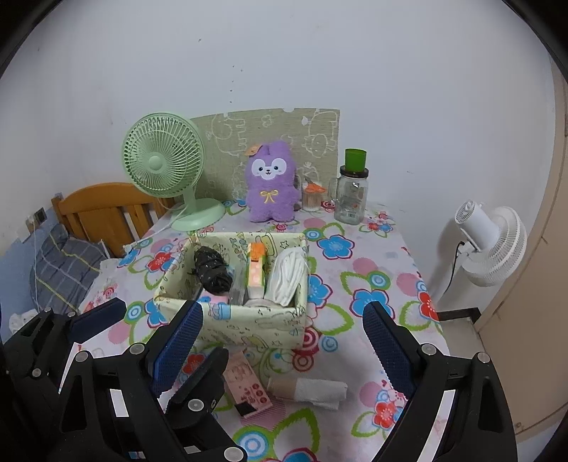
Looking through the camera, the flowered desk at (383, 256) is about 0.440 m away.
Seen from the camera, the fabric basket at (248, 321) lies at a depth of 0.240 m.
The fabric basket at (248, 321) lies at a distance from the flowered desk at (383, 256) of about 0.334 m.
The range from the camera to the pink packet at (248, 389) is 0.229 m.
